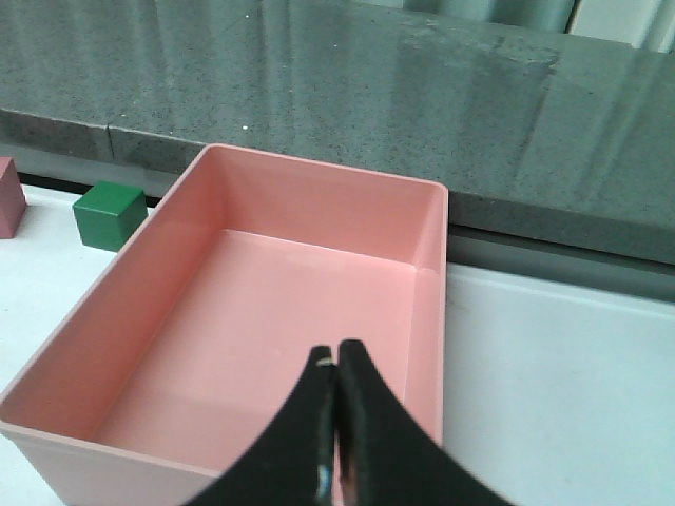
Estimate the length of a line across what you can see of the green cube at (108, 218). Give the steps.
Physical span ≈ 6.6 cm
Opposite edges: (102, 248), (115, 184)
Span in the image = √((115 − 102)² + (248 − 184)²) = 65 px
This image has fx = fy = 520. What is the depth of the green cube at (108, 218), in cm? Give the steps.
Depth = focal length × physical span ÷ span in the image = 520 × 6.6 ÷ 65 = 52.8 cm
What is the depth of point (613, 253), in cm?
53.1
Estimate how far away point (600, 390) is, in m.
0.46
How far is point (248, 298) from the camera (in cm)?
48.6
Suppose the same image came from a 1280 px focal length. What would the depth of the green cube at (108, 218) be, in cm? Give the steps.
Depth = focal length × physical span ÷ span in the image = 1280 × 6.6 ÷ 65 = 130.0 cm
